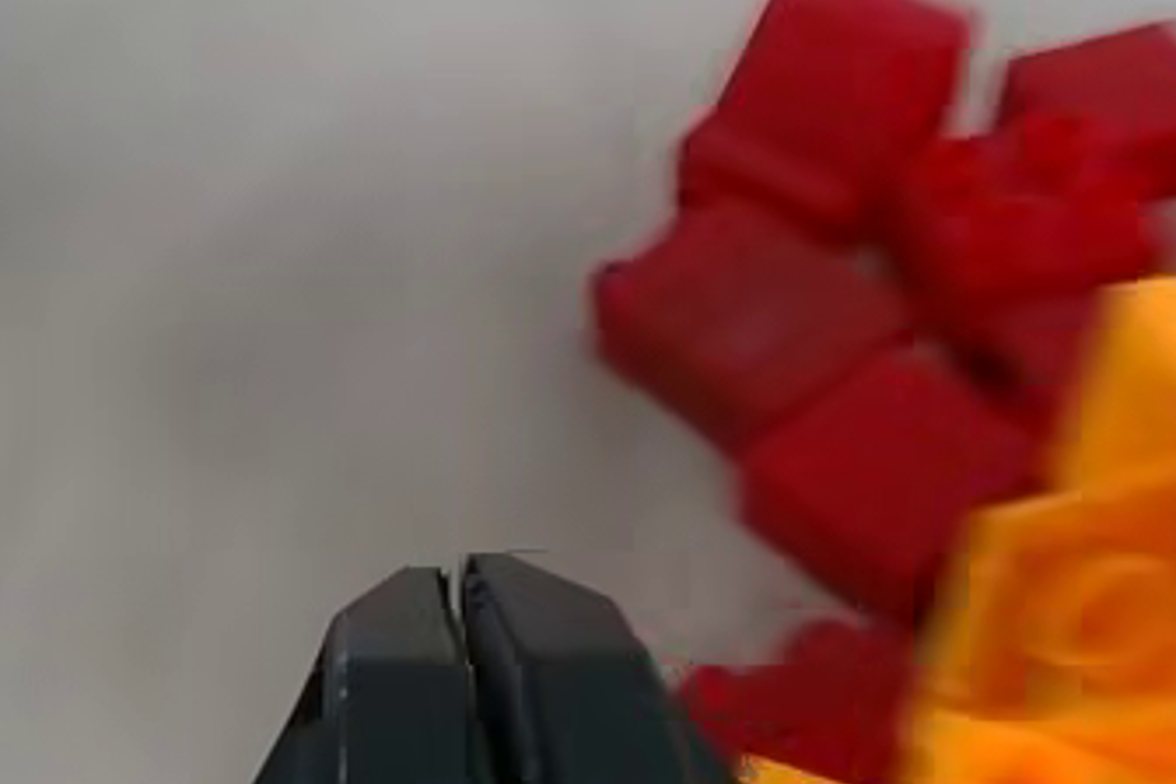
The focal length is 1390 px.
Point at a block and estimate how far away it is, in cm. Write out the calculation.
Position in the image: (796, 127)
Opposite edges: (739, 58), (906, 160)
Apparent size = √((906 − 739)² + (160 − 58)²) = 196 px
Real size ≈ 3.1 cm
Depth = focal length × real size / apparent size = 1390 × 3.1 / 196 = 22.0 cm
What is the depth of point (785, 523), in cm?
18.5
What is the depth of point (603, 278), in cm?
20.6
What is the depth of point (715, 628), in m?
0.185
